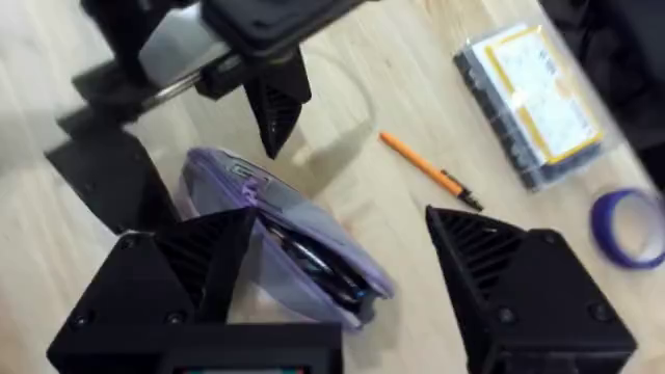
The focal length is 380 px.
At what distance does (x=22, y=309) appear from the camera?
32.7 centimetres

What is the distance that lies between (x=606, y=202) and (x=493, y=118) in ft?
0.566

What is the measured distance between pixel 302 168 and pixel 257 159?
0.162 ft

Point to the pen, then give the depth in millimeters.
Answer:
(426, 167), 434 millimeters

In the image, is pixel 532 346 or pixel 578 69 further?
pixel 578 69

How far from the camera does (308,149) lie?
41.6 centimetres

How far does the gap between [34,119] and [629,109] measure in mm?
2083

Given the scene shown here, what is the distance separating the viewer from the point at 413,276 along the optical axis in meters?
0.408

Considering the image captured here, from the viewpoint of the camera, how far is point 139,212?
247 millimetres

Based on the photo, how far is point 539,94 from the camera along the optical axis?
453mm

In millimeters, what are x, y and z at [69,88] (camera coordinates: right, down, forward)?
(-268, -93, 380)

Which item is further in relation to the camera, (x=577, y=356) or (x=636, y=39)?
(x=636, y=39)

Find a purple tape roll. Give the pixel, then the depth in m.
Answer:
[629, 222], 0.466 m

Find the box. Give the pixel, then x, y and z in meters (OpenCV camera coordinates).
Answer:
(530, 95), at (0.229, -0.102, 0.450)

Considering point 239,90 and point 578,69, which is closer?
point 239,90

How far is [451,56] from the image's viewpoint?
48.6 centimetres

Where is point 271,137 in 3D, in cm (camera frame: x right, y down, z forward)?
(-5.5, -3.7, 32.0)

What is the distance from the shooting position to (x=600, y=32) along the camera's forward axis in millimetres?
1762

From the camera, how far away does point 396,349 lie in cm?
38.7
